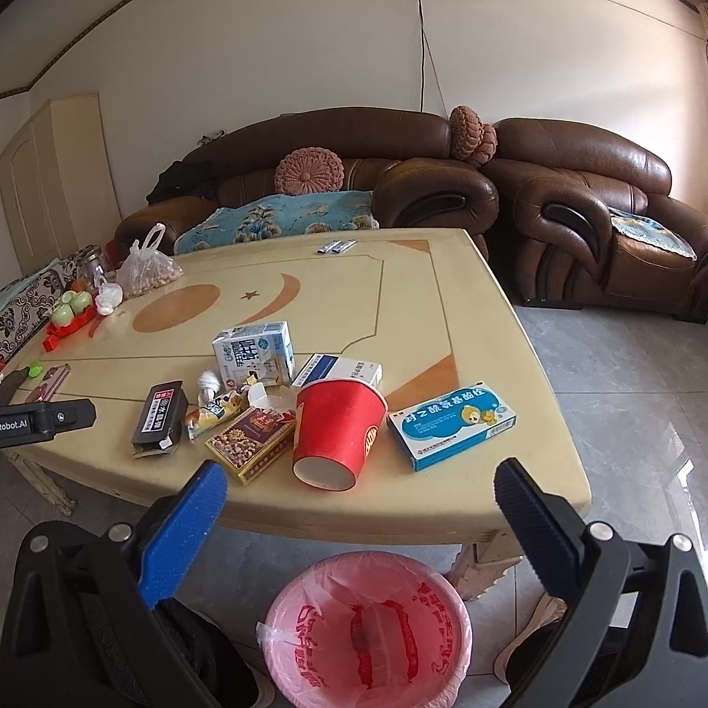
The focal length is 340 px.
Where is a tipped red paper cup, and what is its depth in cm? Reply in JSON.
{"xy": [337, 429], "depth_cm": 26.2}
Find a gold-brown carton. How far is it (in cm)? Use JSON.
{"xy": [250, 436], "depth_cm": 30.4}
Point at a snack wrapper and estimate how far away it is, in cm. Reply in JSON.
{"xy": [216, 410], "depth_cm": 33.5}
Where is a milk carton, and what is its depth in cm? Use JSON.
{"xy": [255, 352], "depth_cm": 36.2}
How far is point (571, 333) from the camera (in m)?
1.19
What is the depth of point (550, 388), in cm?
34.6
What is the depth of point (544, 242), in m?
1.15
